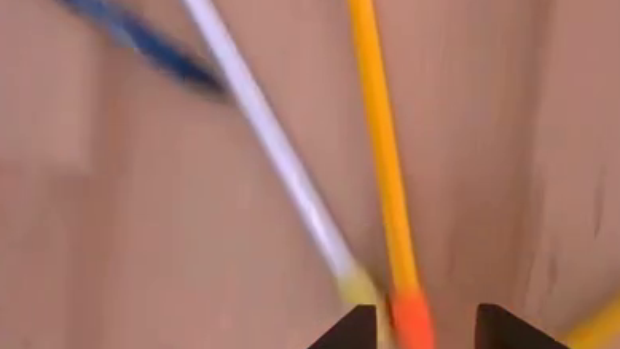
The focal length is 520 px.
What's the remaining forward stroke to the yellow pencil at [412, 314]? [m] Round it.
0.03 m forward.

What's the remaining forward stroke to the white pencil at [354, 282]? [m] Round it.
0.04 m forward.

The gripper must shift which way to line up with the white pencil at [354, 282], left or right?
Left for the white pencil at [354, 282].

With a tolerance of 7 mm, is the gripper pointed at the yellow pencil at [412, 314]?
no

